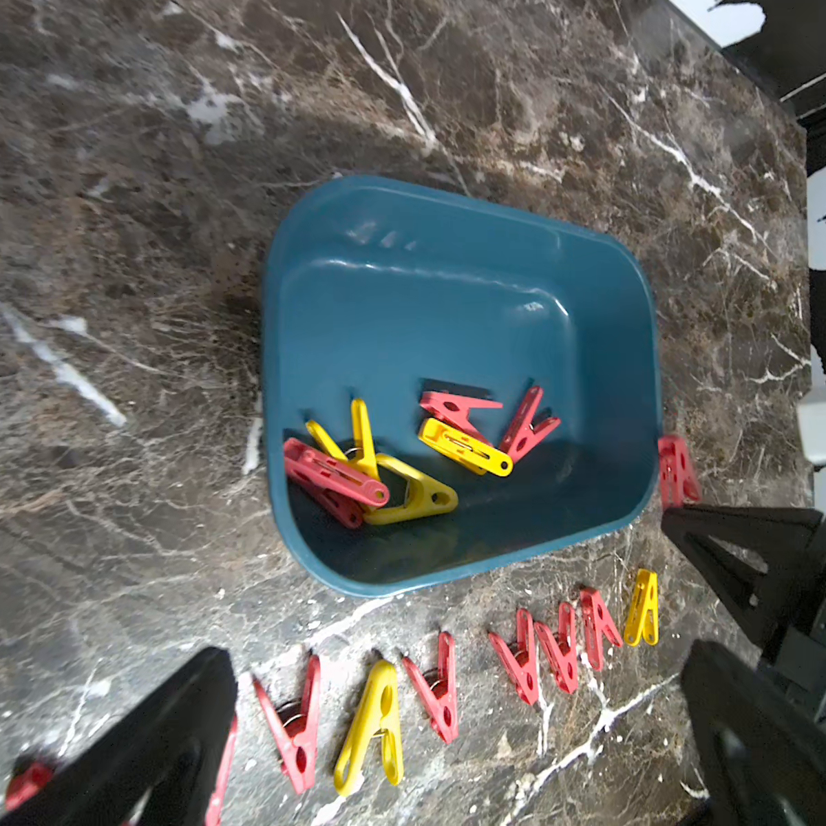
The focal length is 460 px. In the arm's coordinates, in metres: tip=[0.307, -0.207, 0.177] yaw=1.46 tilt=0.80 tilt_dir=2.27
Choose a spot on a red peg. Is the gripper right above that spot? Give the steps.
Red peg: at (297, 735)
Where the gripper would land: (307, 565)
Offset right in the image: about 0.015 m, after correcting for the viewing angle (in raw pixels, the point is left of the landing spot)
Offset up in the image: about -0.088 m
Image right, in the arm's axes = (cos(yaw), sin(yaw)) = (cos(1.46), sin(1.46)) = (0.111, 0.994)
Image up, in the arm's axes = (-sin(yaw), cos(yaw)) = (-0.994, 0.111)
Move = offset right * image right + offset up * image up = 0.015 * (0.111, 0.994) + (-0.088) * (-0.994, 0.111) = (0.089, 0.005) m
Goal = tip + move = (0.307, -0.207) + (0.089, 0.005) = (0.396, -0.202) m
Length of the move = sqrt(0.089^2 + 0.005^2) = 0.089 m
Lined up (within 0.02 m)? 0.089 >= 0.02, so no
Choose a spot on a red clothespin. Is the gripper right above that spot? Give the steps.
Red clothespin: at (440, 698)
Where the gripper would land: (307, 565)
Offset right in the image: about 0.095 m
Offset up in the image: about -0.095 m
Image right, in the arm's axes = (cos(yaw), sin(yaw)) = (cos(1.46), sin(1.46)) = (0.111, 0.994)
Image up, in the arm's axes = (-sin(yaw), cos(yaw)) = (-0.994, 0.111)
Move = offset right * image right + offset up * image up = 0.095 * (0.111, 0.994) + (-0.095) * (-0.994, 0.111) = (0.105, 0.084) m
Goal = tip + move = (0.307, -0.207) + (0.105, 0.084) = (0.412, -0.123) m
Length of the move = sqrt(0.105^2 + 0.084^2) = 0.134 m
Lined up (within 0.02 m)? 0.134 >= 0.02, so no
